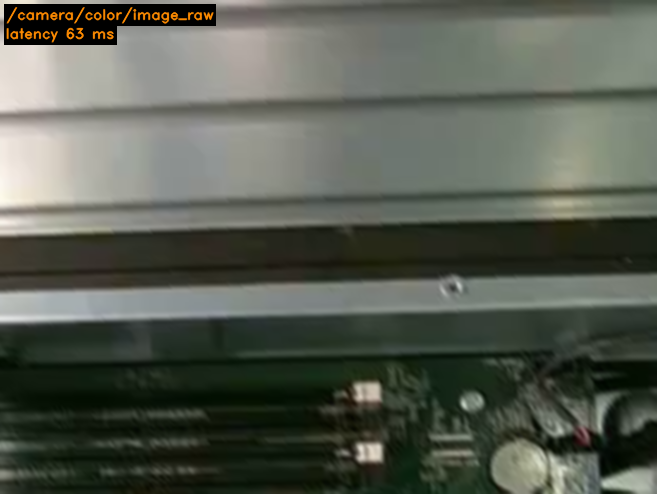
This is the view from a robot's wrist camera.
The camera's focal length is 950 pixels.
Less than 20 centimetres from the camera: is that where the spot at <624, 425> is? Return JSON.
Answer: {"value": false}
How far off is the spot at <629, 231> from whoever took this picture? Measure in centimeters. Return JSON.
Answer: {"value_cm": 20.9}
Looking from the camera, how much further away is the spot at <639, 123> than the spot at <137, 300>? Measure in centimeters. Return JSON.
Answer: {"value_cm": 21.0}
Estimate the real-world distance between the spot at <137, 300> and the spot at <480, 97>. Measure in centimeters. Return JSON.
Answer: {"value_cm": 23.9}
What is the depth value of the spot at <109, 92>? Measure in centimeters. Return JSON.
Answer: {"value_cm": 38.7}
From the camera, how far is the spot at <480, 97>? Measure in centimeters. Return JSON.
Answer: {"value_cm": 40.2}
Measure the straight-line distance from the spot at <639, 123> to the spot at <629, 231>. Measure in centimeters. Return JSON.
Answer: {"value_cm": 21.0}
